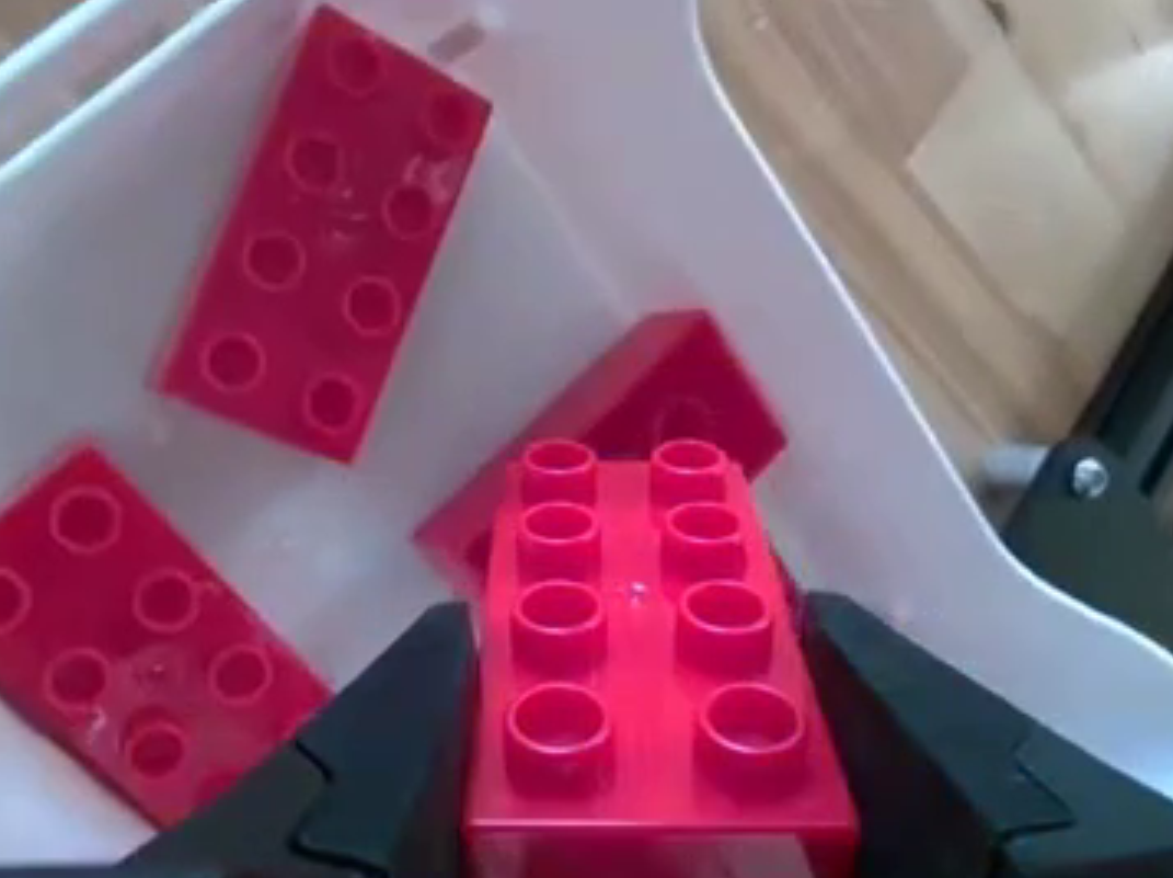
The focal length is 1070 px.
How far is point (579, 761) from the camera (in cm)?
8.1
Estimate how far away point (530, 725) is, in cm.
8.7
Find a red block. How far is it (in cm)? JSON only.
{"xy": [70, 600], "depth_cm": 15.3}
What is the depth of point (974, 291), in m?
0.258
